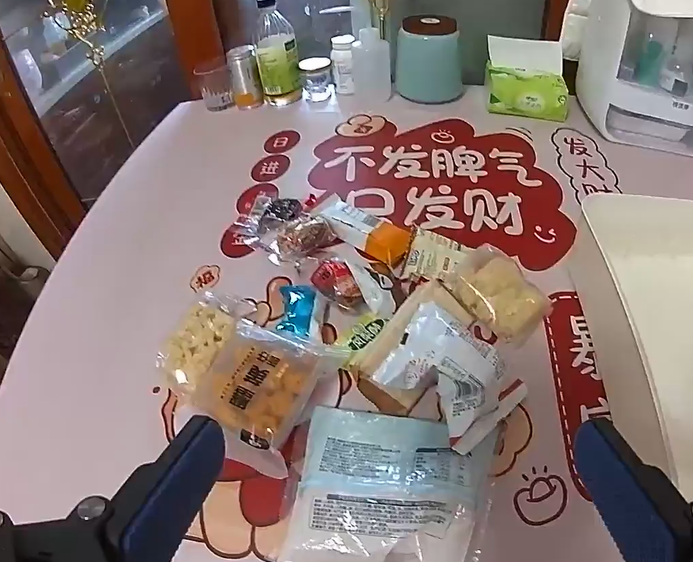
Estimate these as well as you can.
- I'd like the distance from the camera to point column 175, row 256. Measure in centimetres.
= 47.4
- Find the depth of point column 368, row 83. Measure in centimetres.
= 63.6
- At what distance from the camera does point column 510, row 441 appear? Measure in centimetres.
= 29.5
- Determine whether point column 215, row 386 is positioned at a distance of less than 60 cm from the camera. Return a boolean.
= True
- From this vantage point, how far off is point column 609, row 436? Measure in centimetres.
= 8.4
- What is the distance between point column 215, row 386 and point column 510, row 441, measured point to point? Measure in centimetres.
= 24.0
